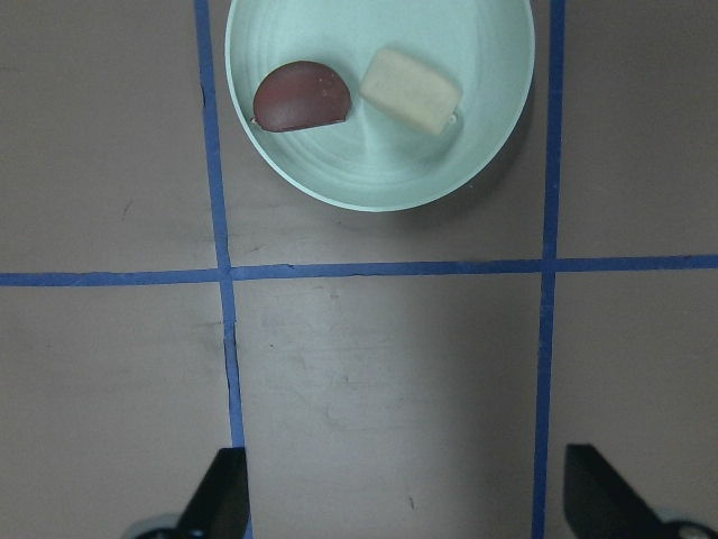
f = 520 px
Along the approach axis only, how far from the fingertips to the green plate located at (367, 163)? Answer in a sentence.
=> Only counting the approach direction, the green plate located at (367, 163) is forward of the fingertip plane by 0.221 m.
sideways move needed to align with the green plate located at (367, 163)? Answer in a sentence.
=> For the fingers to line up with the green plate located at (367, 163), the hand should shift 0.009 m left.
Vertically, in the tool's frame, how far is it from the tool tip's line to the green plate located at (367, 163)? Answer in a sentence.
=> To bring the jaws onto the green plate located at (367, 163) vertically in the wrist view, the gripper should travel 0.112 m up.
